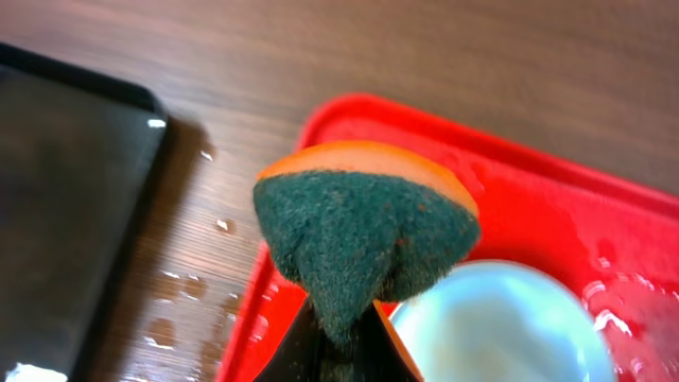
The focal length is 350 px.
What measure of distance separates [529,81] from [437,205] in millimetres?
283

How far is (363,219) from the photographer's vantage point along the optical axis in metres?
0.078

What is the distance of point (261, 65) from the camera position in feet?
0.988

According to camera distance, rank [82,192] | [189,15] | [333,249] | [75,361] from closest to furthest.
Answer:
[333,249] < [75,361] < [82,192] < [189,15]

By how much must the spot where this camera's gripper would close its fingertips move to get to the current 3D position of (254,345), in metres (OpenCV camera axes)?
(-0.067, 0.087, 0.175)

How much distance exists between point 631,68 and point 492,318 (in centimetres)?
25.9

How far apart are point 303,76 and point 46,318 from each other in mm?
284

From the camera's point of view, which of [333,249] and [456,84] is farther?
[456,84]

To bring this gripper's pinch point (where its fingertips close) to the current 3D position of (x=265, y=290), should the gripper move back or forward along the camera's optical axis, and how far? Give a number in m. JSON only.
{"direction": "forward", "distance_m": 0.178}

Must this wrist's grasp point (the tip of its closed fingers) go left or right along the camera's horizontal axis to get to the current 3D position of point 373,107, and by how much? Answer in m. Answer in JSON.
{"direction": "right", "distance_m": 0.029}

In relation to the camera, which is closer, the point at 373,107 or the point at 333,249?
the point at 333,249

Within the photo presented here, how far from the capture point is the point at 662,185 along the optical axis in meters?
0.297

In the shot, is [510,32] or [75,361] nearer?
[75,361]

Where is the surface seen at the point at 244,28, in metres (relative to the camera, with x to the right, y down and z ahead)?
(-0.085, -0.146, 0.305)

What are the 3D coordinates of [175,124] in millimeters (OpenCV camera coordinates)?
(-140, -57, 292)

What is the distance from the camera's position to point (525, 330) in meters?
0.275

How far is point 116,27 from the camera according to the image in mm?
301

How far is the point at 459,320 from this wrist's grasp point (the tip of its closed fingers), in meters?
0.216

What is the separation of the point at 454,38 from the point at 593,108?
0.455 feet

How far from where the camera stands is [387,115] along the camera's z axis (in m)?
0.291

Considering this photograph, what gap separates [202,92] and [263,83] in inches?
2.11

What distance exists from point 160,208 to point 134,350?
11.3cm

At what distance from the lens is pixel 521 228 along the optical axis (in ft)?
0.942

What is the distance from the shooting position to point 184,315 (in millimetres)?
274

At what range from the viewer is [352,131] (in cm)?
29.3

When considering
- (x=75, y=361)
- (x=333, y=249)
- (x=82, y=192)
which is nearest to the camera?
(x=333, y=249)

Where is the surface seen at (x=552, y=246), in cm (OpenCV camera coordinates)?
(17.7, 4.6, 28.6)
